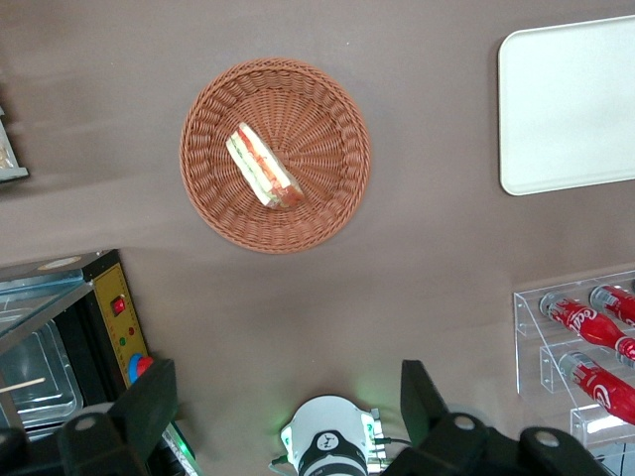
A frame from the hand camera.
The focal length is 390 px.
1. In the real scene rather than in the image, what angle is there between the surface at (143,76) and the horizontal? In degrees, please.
0 degrees.
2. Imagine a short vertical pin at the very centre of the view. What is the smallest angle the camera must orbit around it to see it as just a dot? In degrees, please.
14 degrees.
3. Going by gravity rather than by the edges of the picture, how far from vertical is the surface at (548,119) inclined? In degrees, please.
90 degrees.
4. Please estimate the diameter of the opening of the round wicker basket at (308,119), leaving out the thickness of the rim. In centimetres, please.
27.4 cm.
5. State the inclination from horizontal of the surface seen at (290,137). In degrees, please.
1 degree.
